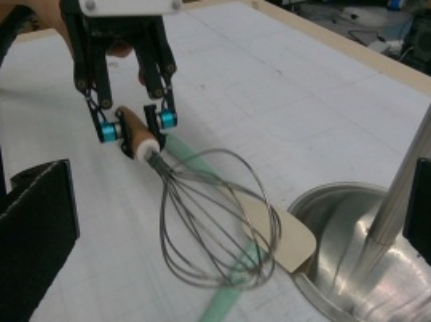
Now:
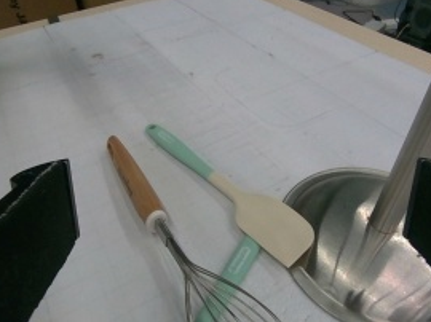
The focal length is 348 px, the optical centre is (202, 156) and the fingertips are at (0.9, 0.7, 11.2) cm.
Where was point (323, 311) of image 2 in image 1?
[322, 315]
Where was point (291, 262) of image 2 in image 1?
[294, 267]
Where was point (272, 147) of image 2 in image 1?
[278, 159]
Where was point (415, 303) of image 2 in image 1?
[410, 312]
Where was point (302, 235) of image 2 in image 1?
[305, 242]
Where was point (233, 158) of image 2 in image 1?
[241, 168]
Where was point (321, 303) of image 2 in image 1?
[321, 308]
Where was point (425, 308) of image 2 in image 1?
[420, 317]
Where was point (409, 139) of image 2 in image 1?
[408, 155]
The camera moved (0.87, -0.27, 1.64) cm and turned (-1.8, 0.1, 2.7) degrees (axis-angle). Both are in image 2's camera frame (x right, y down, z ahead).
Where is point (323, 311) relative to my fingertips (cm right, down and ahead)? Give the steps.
Same point in image 1: (322, 315)
Lens distortion: small
Corrected for the turn = (322, 315) rotated by (1.8, -0.1, -2.7) degrees = (327, 296)
Shift in y = 296 - 311 = -15 px
Pixels from centre = 296 - 156 = 140 px
Depth = (focal length × move down - pixels from centre × move ahead) / shift = (348 × (-0.27) - 140 × 1.64) / (-15) = (-93.96 - 229.6) / (-15) = -323.56 / (-15) = 21.6 cm
Right of the camera = (x - centre x) × depth / focal length = (323 - 202) × 21.6 / 348 = 7.5 cm
Down from the camera = (y - centre y) × depth / focal length = (311 - 156) × 21.6 / 348 = 9.6 cm
From the fingertips = (right, down, depth) - fingertips = (7.5, 9.6, 21.6) - (0.9, 0.7, 11.2) = (6.6, 8.9, 10.4) cm
Would the fingertips close on that exact spot? no
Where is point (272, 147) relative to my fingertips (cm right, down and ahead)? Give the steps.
Same point in image 1: (278, 159)
Lens distortion: small
Corrected for the turn = (278, 159) rotated by (1.8, -0.1, -2.7) degrees = (277, 145)
Shift in x = 277 - 272 = 5 px, too small to triangulate
Depth by eye ≈ 34.2 cm
Right of the camera = (x - centre x) × depth / focal length = (272 - 202) × 34.2 / 348 = 6.9 cm
Down from the camera = (y - centre y) × depth / focal length = (147 - 156) × 34.2 / 348 = -0.9 cm
From the fingertips = (right, down, depth) - fingertips = (6.9, -0.9, 34.2) - (0.9, 0.7, 11.2) = (6.0, -1.6, 23.0) cm
Would the fingertips close on that exact spot? no
